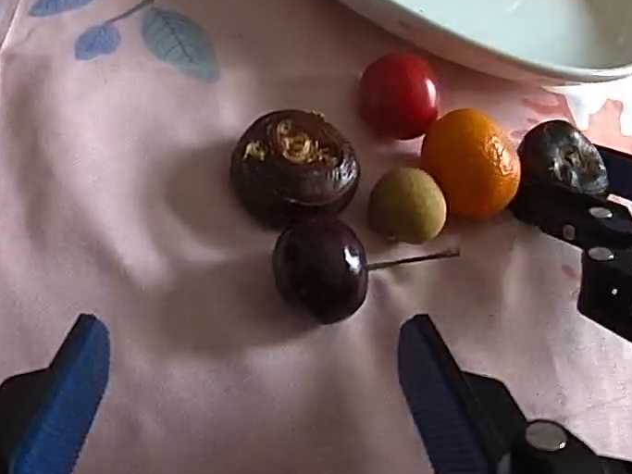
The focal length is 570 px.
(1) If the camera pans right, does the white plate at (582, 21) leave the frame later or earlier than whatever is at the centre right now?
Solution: later
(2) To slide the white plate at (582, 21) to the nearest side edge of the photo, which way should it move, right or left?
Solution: right
